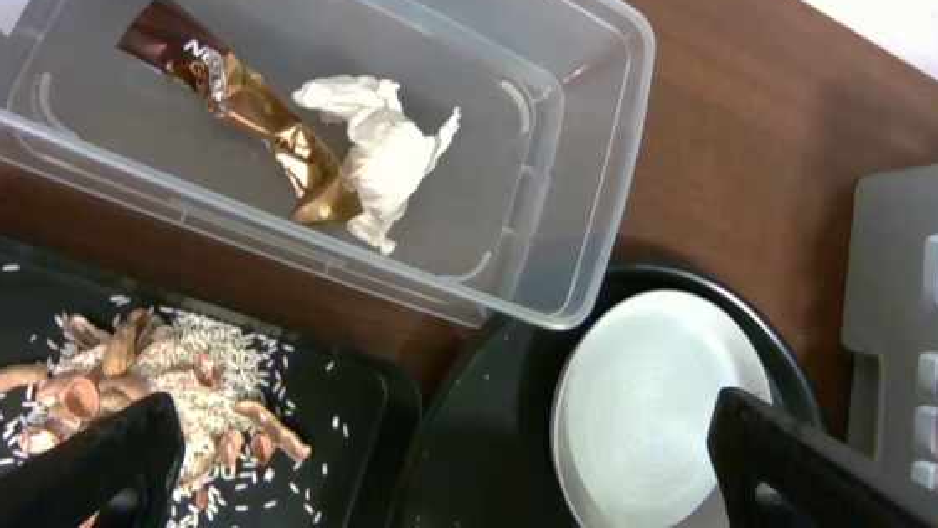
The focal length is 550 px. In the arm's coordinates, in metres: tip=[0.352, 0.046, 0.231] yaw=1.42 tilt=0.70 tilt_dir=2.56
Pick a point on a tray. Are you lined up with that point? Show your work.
Tray: at (479, 478)
Spot straight below the gripper: (312, 350)
Error right in the image ≈ 0.108 m
Error up in the image ≈ -0.081 m
Image right, in the arm's axes = (cos(yaw), sin(yaw)) = (cos(1.42), sin(1.42)) = (0.150, 0.989)
Image up, in the arm's axes = (-sin(yaw), cos(yaw)) = (-0.989, 0.150)
Move = error right × image right + error up × image up = 0.108 × (0.150, 0.989) + (-0.081) × (-0.989, 0.150) = (0.096, 0.095) m
Goal = tip + move = (0.352, 0.046) + (0.096, 0.095) = (0.448, 0.141) m
Distance to move = √(0.096² + 0.095²) = 0.135 m
Lined up (within 0.02 m)? 0.135 ≥ 0.02, so no
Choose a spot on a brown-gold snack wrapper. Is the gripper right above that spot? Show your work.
Brown-gold snack wrapper: at (168, 41)
Spot straight below the gripper: (312, 350)
Error right in the image ≈ -0.083 m
Error up in the image ≈ 0.156 m
Image right, in the arm's axes = (cos(yaw), sin(yaw)) = (cos(1.42), sin(1.42)) = (0.150, 0.989)
Image up, in the arm's axes = (-sin(yaw), cos(yaw)) = (-0.989, 0.150)
Move = error right × image right + error up × image up = -0.083 × (0.150, 0.989) + 0.156 × (-0.989, 0.150) = (-0.167, -0.059) m
Goal = tip + move = (0.352, 0.046) + (-0.167, -0.059) = (0.185, -0.013) m
Distance to move = √((-0.167)² + (-0.059)²) = 0.177 m
Lined up (within 0.02 m)? 0.177 ≥ 0.02, so no
